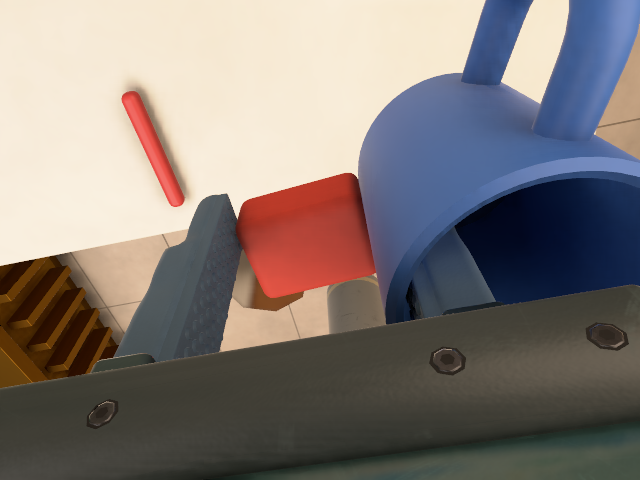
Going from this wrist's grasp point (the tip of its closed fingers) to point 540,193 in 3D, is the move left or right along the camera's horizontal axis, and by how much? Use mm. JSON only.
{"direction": "right", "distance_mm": 77}

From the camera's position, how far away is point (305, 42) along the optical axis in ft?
0.774

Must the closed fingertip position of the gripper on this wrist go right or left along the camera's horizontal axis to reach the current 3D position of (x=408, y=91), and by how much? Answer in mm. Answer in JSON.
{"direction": "right", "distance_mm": 32}

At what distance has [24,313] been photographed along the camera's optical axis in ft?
3.692

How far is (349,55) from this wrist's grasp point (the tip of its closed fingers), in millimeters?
127

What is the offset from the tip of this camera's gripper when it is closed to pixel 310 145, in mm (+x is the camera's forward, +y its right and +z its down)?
(117, -1, -46)

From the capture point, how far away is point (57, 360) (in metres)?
1.216

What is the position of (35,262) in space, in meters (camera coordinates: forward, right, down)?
(1.165, -0.769, 0.061)

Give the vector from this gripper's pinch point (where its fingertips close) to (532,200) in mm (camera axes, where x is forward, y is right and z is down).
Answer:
(-7, 76, 0)

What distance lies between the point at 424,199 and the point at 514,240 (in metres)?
0.073

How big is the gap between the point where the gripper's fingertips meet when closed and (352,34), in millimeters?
130

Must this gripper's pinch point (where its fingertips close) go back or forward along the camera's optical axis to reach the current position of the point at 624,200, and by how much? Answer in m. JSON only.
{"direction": "back", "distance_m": 0.052}

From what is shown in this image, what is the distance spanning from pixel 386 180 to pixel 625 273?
0.206 feet

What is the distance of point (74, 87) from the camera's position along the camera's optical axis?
0.246 m

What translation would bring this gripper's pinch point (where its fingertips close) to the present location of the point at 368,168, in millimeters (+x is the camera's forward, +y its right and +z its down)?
(-22, 19, -8)

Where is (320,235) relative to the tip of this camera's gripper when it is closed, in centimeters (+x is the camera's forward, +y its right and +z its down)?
(-0.6, 0.5, 1.2)

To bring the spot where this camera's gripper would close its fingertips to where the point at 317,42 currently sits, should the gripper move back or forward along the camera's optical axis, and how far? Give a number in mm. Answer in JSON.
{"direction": "forward", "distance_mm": 84}

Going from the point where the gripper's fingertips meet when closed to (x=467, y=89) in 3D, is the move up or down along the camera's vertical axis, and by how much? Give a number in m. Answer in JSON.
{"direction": "up", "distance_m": 0.028}

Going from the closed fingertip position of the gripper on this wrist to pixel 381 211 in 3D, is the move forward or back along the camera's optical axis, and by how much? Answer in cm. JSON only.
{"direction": "back", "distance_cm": 4.6}

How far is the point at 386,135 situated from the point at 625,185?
5.9cm
